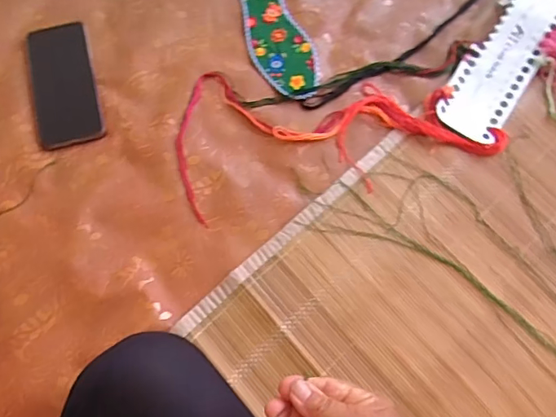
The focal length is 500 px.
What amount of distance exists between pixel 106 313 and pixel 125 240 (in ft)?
0.271

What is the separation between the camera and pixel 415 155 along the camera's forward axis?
608 millimetres

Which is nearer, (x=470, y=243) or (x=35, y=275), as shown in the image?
(x=35, y=275)

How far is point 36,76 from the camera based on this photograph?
0.599m

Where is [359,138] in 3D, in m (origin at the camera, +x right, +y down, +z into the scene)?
(0.096, -0.084, 0.607)

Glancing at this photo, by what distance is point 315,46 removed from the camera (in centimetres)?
63.4

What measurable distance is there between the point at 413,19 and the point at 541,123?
20.7 centimetres

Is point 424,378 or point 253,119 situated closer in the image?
point 424,378

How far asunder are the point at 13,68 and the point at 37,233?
22.2 cm

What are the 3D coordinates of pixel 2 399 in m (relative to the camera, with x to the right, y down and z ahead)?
(-0.279, 0.194, 0.485)

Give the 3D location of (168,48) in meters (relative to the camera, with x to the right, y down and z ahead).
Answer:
(-0.137, -0.199, 0.622)

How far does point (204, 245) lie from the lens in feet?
1.819

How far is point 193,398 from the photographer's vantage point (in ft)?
1.265

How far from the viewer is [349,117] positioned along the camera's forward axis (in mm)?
604

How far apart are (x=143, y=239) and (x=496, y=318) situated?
0.396 metres

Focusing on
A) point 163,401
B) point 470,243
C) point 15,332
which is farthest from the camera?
point 470,243

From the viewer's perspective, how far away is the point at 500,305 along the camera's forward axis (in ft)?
1.822

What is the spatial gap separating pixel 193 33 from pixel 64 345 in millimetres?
404

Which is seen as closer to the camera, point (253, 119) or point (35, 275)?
point (35, 275)

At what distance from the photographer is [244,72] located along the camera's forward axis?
2.020 ft

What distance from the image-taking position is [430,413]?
517mm

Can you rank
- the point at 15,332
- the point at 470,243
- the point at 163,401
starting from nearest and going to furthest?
1. the point at 163,401
2. the point at 15,332
3. the point at 470,243

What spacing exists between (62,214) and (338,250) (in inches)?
12.25
